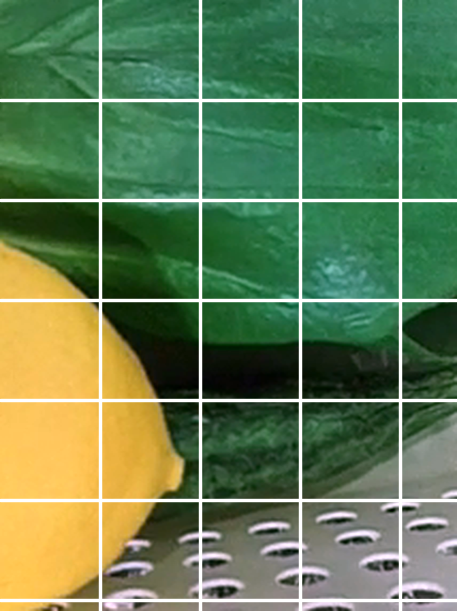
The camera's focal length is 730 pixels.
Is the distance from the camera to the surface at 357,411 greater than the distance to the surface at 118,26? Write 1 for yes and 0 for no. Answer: 1
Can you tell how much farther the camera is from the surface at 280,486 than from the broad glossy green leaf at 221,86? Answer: 4.3 centimetres
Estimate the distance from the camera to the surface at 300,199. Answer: 10.7 centimetres
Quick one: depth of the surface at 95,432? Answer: 9.2 centimetres
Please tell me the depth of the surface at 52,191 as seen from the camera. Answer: 10.8 centimetres
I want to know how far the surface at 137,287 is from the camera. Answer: 11.7 centimetres
